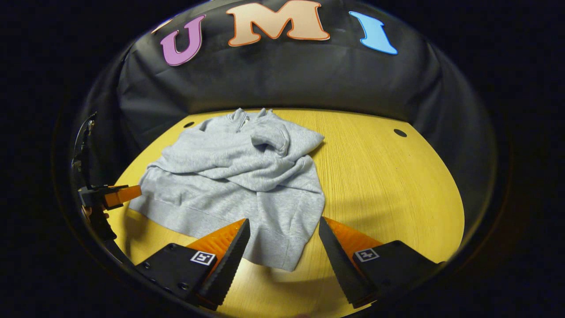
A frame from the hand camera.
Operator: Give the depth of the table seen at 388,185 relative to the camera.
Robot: Approximately 0.216 m.
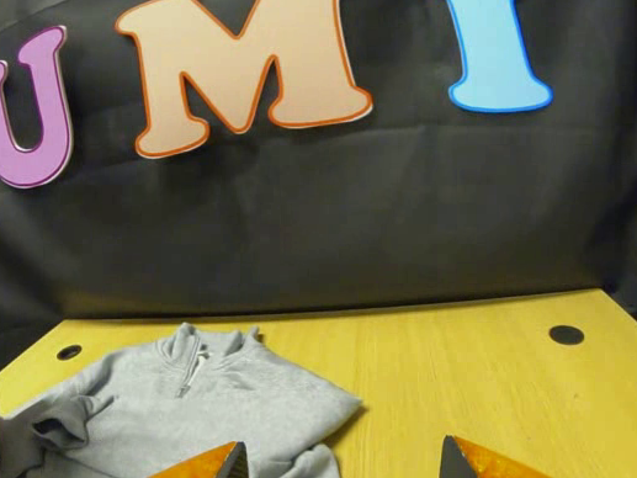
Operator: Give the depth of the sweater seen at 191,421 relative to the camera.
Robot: Approximately 0.378 m.
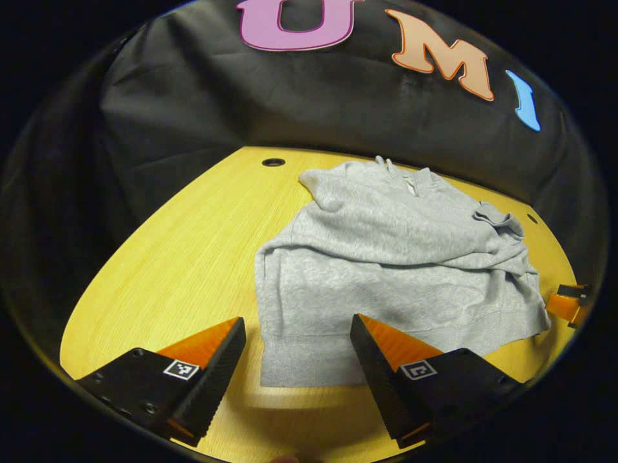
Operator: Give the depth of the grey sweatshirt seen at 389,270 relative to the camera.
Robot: Approximately 0.205 m.
